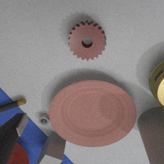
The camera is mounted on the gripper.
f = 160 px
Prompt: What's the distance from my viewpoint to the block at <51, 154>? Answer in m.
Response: Around 0.288 m.

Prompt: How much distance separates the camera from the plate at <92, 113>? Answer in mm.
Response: Roughly 295 mm.

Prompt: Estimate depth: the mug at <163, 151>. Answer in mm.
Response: Around 219 mm.

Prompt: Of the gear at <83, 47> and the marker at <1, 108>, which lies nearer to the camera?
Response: Pretty sure it's the gear.

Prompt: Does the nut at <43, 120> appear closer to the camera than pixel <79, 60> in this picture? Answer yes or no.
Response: no

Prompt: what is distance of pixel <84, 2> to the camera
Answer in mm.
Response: Maybe 201 mm.

